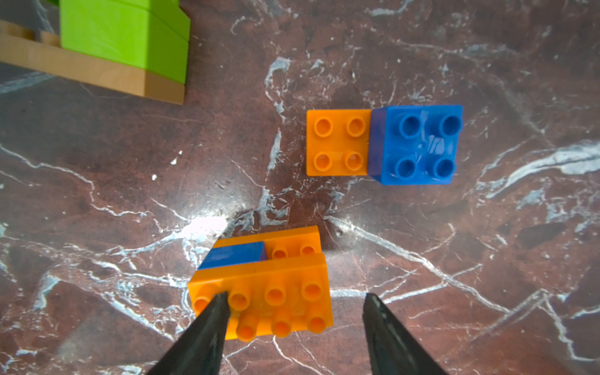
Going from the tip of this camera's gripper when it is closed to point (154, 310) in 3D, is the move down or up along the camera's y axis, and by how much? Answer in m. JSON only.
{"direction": "down", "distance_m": 0.030}

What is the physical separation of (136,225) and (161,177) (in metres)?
0.03

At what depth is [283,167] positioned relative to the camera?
0.400ft

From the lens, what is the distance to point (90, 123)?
0.380 ft

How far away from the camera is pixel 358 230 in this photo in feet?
0.43

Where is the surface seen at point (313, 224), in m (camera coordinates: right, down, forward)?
(0.012, 0.023, 0.130)

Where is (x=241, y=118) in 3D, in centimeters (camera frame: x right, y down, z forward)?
(-2.9, -3.4, 11.6)

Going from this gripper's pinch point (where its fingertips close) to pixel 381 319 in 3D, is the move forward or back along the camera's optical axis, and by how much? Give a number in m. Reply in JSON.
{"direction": "back", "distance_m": 0.018}

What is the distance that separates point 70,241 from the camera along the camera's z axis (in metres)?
0.13

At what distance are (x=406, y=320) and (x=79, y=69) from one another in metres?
0.22

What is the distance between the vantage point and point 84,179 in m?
0.12

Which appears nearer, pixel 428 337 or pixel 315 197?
pixel 315 197

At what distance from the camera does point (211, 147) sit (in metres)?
0.12

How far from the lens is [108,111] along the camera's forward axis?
0.12 meters

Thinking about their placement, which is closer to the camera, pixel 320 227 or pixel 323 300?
pixel 323 300

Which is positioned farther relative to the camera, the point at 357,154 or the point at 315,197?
the point at 315,197

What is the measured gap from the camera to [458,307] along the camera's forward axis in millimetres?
145

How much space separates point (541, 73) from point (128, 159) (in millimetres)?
230

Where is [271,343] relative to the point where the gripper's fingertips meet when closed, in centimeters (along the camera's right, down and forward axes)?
(-1.8, 5.6, 5.6)

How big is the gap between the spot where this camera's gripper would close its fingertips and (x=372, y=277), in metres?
0.07

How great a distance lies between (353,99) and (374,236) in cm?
7.8

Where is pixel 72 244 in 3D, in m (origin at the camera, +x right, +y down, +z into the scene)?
(-0.141, 0.036, 0.133)

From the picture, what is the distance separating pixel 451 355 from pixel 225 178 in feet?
0.66

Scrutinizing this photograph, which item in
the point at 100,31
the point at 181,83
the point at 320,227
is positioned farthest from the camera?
the point at 320,227

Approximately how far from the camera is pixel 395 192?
0.413ft

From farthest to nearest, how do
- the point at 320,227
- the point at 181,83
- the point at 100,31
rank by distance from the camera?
the point at 320,227
the point at 181,83
the point at 100,31

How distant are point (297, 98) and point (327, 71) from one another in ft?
0.07
